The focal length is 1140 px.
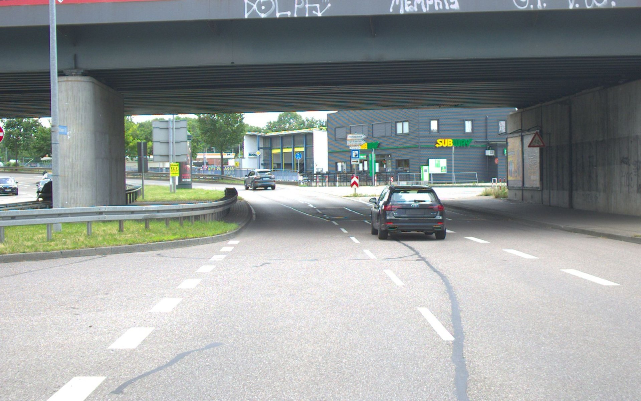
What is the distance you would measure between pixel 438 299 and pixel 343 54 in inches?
868

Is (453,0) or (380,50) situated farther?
(380,50)

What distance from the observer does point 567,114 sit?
1996 inches

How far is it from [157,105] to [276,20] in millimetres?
21579

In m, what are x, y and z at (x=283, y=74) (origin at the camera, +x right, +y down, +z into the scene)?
(-1.20, -4.22, 39.75)

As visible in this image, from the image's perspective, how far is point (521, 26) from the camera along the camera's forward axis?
35907mm

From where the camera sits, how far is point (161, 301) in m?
14.9

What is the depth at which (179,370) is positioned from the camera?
9.39m

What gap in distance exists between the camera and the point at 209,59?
37.1m

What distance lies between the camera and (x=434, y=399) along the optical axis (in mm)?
8190

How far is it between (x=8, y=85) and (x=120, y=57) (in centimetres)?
750

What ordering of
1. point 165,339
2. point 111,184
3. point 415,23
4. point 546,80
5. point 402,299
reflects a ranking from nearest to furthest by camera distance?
1. point 165,339
2. point 402,299
3. point 415,23
4. point 111,184
5. point 546,80

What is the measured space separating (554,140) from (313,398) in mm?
44549

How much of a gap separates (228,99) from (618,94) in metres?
17.4

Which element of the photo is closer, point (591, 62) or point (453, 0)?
point (453, 0)

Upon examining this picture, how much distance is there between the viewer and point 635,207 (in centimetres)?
4117

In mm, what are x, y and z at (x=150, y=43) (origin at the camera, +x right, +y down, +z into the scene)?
(-5482, -4944, 37313)

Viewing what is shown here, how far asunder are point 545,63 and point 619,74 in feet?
19.2

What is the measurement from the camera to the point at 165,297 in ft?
50.8

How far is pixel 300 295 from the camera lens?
51.6 feet

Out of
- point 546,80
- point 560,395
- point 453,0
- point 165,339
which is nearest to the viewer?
point 560,395

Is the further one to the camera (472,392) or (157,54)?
(157,54)

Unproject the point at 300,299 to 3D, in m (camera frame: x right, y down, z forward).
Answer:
(-0.24, 1.36, 15.18)
